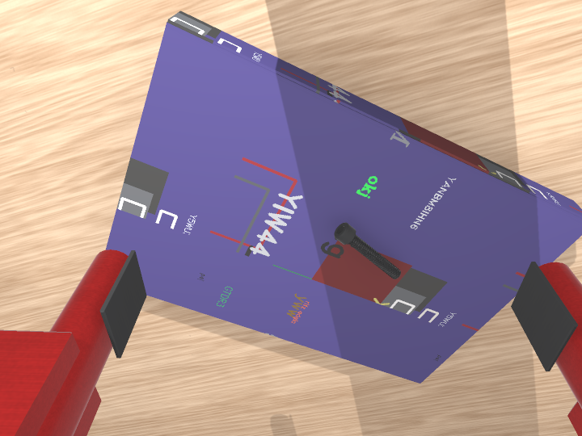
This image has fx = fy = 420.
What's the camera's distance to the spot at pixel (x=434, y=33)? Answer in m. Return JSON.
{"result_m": 0.174}

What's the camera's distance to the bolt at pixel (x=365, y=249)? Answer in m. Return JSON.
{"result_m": 0.205}

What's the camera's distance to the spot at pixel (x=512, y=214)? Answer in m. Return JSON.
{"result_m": 0.200}

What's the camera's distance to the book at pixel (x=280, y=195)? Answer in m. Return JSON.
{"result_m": 0.197}

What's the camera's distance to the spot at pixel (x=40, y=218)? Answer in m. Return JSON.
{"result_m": 0.233}

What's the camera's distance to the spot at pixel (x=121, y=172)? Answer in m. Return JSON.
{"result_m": 0.215}

